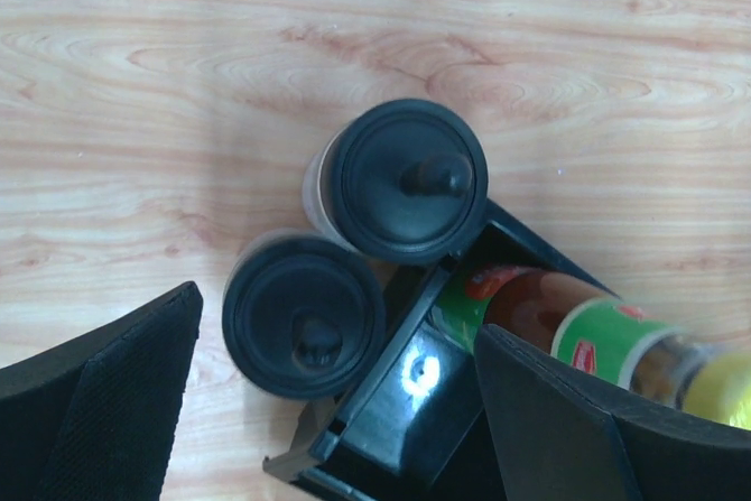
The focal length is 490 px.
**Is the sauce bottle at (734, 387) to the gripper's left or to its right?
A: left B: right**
B

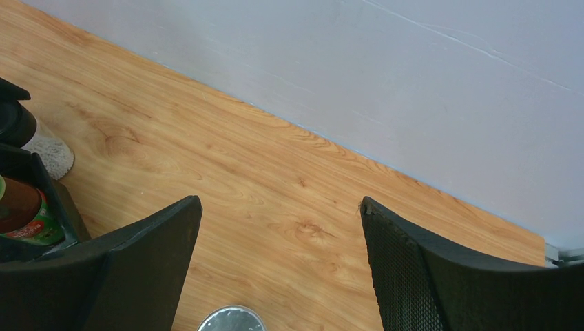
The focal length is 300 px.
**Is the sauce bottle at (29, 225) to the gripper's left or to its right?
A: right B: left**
B

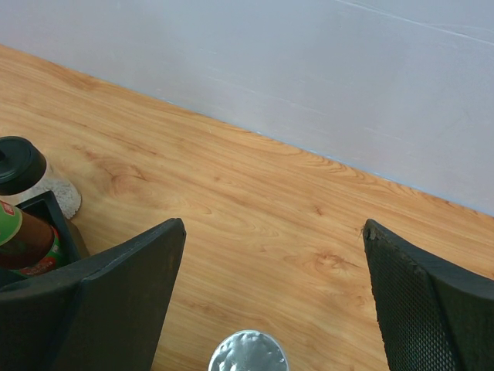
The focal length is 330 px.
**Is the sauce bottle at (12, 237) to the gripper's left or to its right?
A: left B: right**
A

